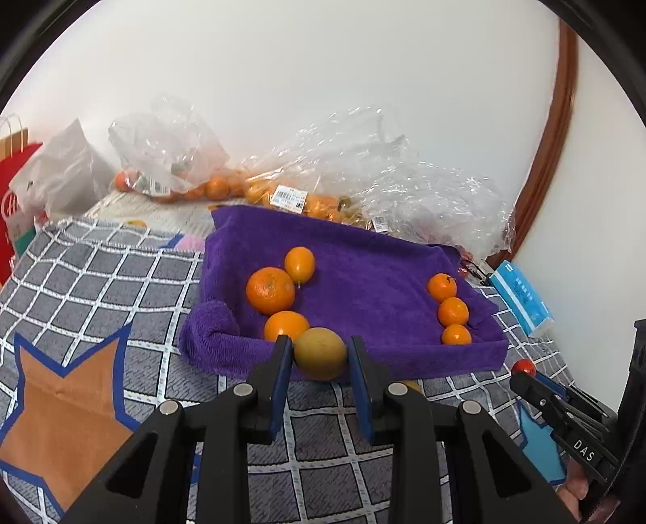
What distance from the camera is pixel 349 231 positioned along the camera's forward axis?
1.108 feet

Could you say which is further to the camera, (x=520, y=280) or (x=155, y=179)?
(x=520, y=280)

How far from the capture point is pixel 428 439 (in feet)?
0.174

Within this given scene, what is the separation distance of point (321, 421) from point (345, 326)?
9.8 cm

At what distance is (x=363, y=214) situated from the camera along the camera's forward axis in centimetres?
39.9

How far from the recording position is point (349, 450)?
0.136 metres

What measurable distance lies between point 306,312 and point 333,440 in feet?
0.382

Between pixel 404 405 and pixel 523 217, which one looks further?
pixel 523 217

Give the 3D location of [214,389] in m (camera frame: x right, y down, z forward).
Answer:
(-0.070, 0.073, 0.145)

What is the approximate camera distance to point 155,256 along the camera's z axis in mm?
220

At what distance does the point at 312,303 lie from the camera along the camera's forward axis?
0.782 feet

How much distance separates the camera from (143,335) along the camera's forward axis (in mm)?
146

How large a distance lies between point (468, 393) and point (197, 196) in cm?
44.7

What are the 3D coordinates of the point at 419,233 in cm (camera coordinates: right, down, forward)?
(18.1, -8.4, 41.5)

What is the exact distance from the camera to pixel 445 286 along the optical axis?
29.6 cm

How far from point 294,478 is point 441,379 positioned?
6.75 inches

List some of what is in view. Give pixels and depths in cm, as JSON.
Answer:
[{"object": "fuzzy purple towel", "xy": [375, 282], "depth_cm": 30.4}, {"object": "round greenish-brown fruit", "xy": [320, 354], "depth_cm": 11.2}]

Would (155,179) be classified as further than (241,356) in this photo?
Yes
